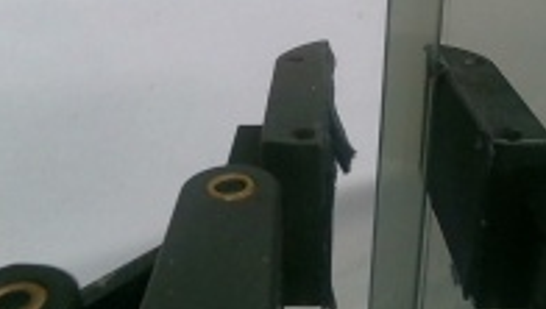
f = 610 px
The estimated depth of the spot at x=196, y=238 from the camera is 6.6 cm.
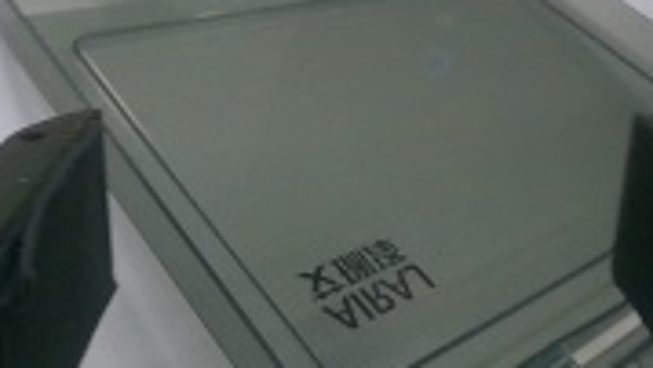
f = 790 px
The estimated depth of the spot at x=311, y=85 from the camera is 21.4 cm.
